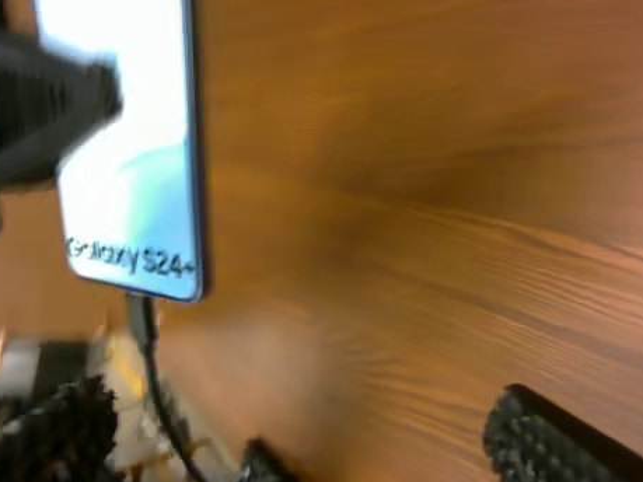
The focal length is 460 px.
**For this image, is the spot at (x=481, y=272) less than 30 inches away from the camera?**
Yes.

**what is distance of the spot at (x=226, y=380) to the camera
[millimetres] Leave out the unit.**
715

